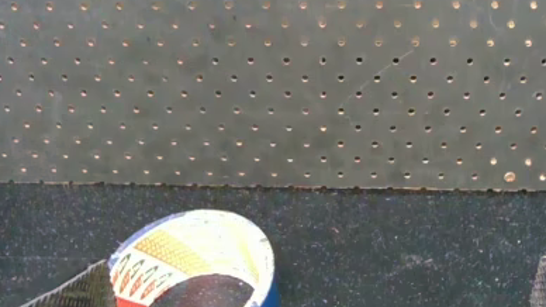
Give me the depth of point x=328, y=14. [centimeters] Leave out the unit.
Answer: 30.9
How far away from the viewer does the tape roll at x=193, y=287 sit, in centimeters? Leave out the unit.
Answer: 29.7
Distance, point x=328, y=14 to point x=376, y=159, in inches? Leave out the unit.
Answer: 4.5
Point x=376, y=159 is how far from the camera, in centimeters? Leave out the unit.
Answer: 34.9
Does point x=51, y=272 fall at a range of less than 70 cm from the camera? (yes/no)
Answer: Yes.
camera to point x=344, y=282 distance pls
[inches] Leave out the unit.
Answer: 11.5
